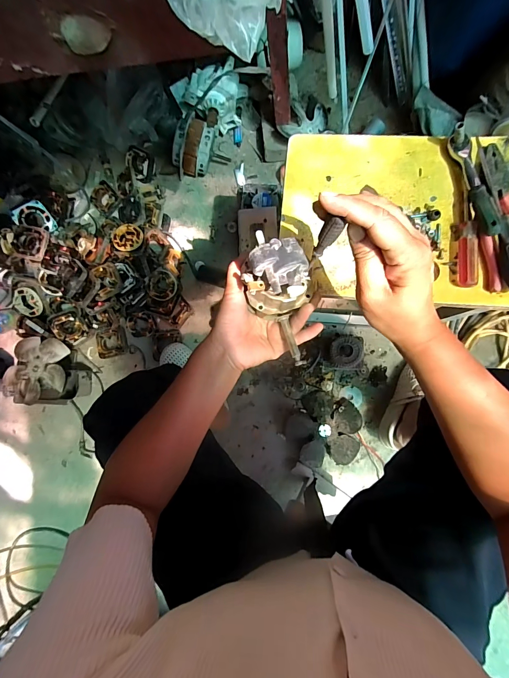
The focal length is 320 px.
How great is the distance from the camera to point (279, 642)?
22.8 cm

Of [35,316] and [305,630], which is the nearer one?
[305,630]

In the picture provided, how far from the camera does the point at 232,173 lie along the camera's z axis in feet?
3.039

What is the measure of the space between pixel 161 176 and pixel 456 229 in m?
0.832

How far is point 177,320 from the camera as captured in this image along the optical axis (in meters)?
0.885

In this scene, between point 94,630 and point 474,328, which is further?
point 474,328

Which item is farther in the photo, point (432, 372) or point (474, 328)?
point (474, 328)

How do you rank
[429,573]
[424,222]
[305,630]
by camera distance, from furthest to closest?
[424,222] > [429,573] > [305,630]

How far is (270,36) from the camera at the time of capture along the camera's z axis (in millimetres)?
627

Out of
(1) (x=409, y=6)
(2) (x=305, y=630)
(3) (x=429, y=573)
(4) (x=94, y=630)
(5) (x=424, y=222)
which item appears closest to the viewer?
(4) (x=94, y=630)

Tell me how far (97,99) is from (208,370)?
94.6cm

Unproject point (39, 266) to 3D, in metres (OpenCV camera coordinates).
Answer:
(-0.541, -0.183, 0.797)

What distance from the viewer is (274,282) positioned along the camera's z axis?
31.4cm

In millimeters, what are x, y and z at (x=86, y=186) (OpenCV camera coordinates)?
(-515, -467, 969)

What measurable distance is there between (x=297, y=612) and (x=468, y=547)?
22.4cm

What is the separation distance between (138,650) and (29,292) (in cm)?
85.2

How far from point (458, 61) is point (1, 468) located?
156.4cm

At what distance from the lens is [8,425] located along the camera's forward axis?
91.1cm

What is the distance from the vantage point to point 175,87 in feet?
2.892

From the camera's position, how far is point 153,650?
19.9 cm

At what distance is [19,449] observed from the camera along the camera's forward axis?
90.5 cm

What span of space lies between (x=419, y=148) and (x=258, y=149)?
1.986ft

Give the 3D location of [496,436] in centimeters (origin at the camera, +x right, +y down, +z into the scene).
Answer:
(20.8, 8.4, 27.3)
